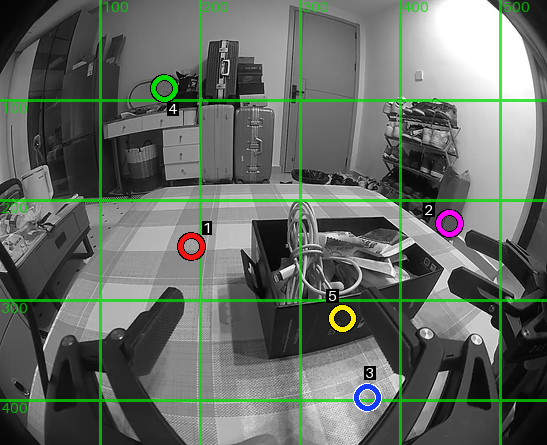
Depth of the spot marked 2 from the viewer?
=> 106.0 cm
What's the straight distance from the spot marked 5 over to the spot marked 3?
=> 7.8 cm
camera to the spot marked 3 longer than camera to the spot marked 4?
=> no
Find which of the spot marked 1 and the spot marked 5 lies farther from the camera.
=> the spot marked 1
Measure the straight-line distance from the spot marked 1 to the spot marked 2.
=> 153.3 cm
